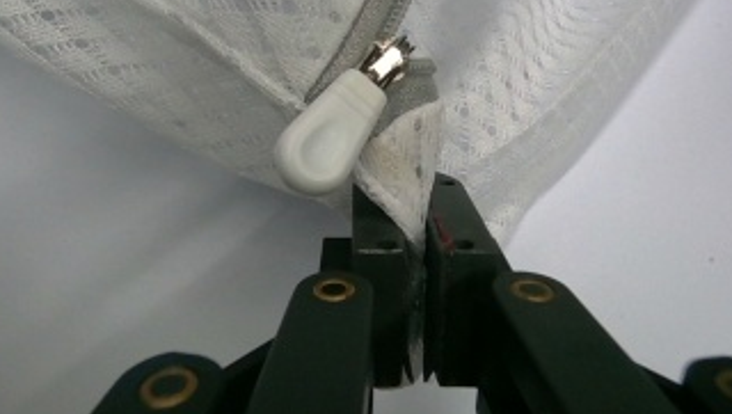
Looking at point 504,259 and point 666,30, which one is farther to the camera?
point 666,30

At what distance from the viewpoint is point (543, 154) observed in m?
0.135

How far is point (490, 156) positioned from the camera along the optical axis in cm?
12.9

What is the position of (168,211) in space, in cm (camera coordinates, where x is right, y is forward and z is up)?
(-4.9, 12.2, -0.1)

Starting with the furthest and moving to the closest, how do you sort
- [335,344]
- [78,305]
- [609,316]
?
[609,316] > [78,305] > [335,344]

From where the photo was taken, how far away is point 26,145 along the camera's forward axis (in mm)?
119

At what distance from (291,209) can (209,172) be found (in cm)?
2.4

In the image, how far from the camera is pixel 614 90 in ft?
0.485

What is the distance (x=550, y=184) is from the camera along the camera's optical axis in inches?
5.43

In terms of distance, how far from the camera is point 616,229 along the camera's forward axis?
0.463 feet

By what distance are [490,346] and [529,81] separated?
91 millimetres

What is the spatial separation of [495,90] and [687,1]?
86mm

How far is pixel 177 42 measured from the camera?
0.300 feet

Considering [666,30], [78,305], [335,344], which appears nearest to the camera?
[335,344]

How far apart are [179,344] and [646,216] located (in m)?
0.130

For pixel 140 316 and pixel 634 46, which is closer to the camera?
pixel 140 316

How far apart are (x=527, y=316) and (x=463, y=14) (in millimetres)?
103

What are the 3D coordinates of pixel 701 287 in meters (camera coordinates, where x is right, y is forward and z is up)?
(0.094, 0.142, -0.022)

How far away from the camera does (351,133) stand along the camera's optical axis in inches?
3.28

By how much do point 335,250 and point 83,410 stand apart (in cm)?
7.2

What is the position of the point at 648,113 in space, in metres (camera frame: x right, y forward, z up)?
(0.086, 0.152, 0.029)

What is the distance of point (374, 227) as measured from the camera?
0.085m

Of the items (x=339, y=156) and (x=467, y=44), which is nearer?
(x=339, y=156)
